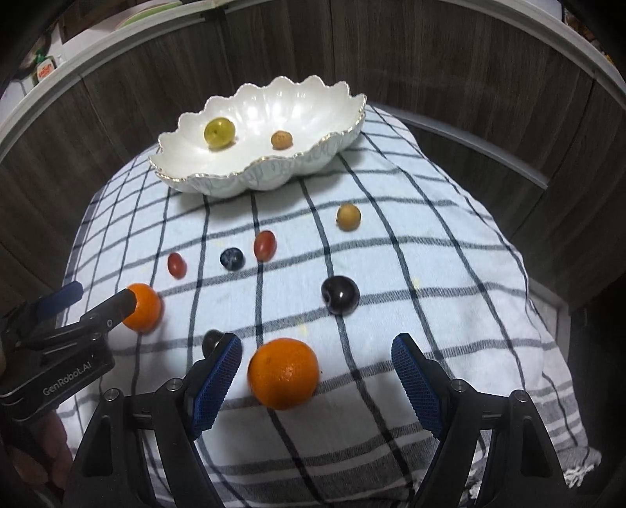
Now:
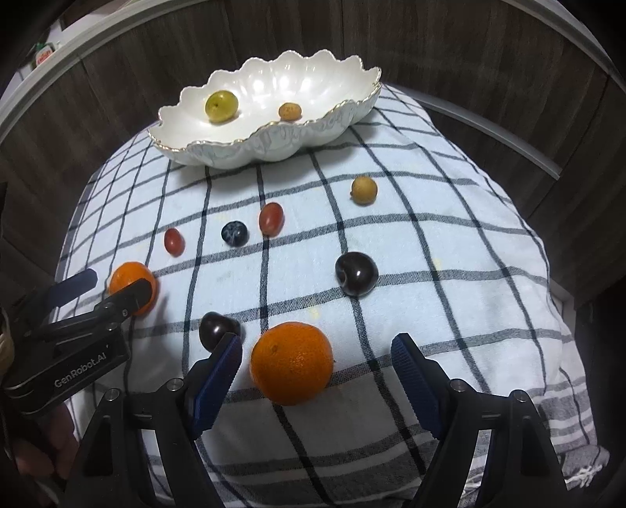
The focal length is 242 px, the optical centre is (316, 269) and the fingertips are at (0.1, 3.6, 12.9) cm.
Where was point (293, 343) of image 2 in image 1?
[284, 355]
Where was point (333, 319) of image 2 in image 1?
[320, 335]
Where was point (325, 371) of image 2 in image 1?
[312, 380]
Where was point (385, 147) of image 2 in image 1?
[370, 173]
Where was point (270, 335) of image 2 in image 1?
[265, 349]
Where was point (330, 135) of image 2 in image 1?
[317, 164]
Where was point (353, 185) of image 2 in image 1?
[339, 213]
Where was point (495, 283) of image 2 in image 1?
[472, 298]
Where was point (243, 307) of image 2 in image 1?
[241, 325]
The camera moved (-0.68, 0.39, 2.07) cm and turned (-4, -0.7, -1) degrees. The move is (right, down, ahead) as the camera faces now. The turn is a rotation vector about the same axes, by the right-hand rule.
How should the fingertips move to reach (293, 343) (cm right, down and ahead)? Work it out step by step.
In image 1: (284, 355)
Lens distortion: small
Corrected for the turn = (284, 355) rotated by (4, 0.7, 1) degrees = (286, 336)
Shift in x = 286 - 293 = -7 px, too small to triangulate
Estimated depth ≈ 11.4 cm
Right of the camera = (x - centre x) · depth / focal length = (293 - 316) · 11.4 / 242 = -1.1 cm
Down from the camera = (y - centre y) · depth / focal length = (343 - 269) · 11.4 / 242 = 3.5 cm
Offset = (right, down, depth) - fingertips = (-1.1, 3.5, 11.4) - (0.1, 3.6, 12.9) = (-1.2, -0.1, -1.5) cm
Between the fingers? yes
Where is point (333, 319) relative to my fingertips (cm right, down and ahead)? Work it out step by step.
In image 1: (320, 335)
Lens distortion: small
Corrected for the turn = (320, 335) rotated by (4, 0.7, 1) degrees = (322, 317)
Shift in x = 322 - 333 = -11 px
Pixels from centre = 322 - 316 = 6 px
Depth = (focal length · move right - pixels from centre · move ahead) / shift = (242 · (-0.68) - 6 · 2.07) / (-11) = (-164.56 - 12.42) / (-11) = -176.98 / (-11) = 16.1 cm
Right of the camera = (x - centre x) · depth / focal length = (333 - 316) · 16.1 / 242 = 1.1 cm
Down from the camera = (y - centre y) · depth / focal length = (319 - 269) · 16.1 / 242 = 3.3 cm
Offset = (right, down, depth) - fingertips = (1.1, 3.3, 16.1) - (0.1, 3.6, 12.9) = (1.0, -0.3, 3.2) cm
Between the fingers? no
